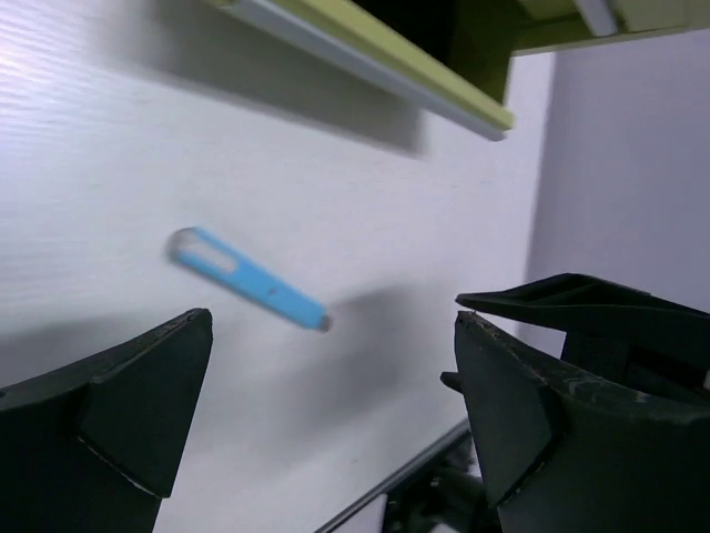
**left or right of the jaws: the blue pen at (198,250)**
Left.

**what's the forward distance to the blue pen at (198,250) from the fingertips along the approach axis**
Approximately 6.5 centimeters.

